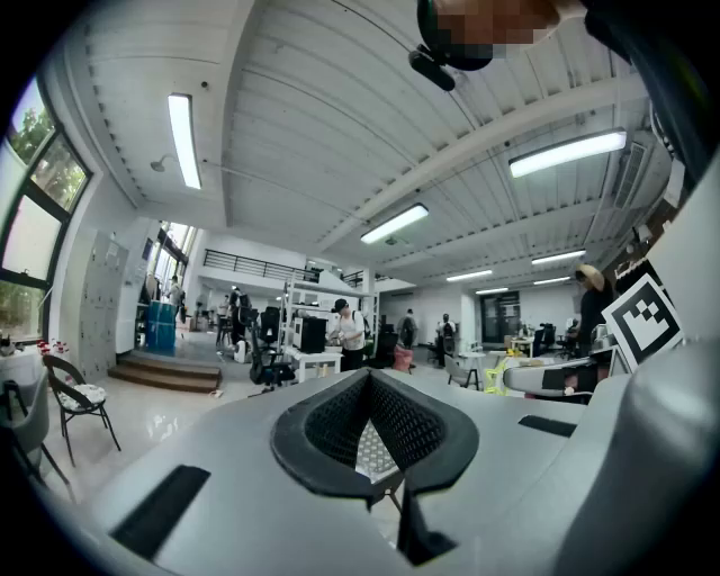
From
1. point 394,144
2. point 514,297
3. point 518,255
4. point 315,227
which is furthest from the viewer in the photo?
point 514,297

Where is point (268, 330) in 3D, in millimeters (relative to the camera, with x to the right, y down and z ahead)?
(-2098, 937, 3405)

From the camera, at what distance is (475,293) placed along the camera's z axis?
583.5 cm

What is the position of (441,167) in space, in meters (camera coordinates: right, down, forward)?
(0.756, -1.176, 1.368)

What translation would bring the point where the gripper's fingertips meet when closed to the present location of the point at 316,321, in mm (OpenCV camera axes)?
(-634, 393, 2088)

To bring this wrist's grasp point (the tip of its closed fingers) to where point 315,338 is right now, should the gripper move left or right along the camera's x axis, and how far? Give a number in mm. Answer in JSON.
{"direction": "left", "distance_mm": 646}

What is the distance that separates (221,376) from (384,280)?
17.355 ft

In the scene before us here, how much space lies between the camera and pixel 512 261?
12.042ft

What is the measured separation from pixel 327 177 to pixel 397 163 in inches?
32.31

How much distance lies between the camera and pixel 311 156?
4.913 feet

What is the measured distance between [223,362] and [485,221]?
202.21 inches

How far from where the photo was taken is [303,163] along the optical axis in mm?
1580

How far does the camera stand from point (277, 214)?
98.90 inches

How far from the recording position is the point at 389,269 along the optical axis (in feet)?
15.290

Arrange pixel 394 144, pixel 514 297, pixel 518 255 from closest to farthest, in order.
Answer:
pixel 394 144
pixel 518 255
pixel 514 297

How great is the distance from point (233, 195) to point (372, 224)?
88.16 inches

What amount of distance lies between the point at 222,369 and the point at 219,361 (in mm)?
211

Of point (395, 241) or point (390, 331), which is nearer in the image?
point (395, 241)

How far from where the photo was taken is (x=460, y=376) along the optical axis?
1.958m

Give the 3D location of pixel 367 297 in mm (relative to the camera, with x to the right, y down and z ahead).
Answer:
(87, 241, 4132)

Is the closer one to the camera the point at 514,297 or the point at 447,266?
the point at 447,266

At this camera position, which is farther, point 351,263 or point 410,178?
point 351,263

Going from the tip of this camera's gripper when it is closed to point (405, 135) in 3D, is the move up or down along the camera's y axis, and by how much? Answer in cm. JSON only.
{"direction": "up", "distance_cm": 146.1}

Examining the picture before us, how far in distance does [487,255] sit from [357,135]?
3.932 metres

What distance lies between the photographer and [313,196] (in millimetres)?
2128

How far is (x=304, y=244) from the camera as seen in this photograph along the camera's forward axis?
345.4 centimetres

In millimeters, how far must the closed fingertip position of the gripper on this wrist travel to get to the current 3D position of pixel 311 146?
2009
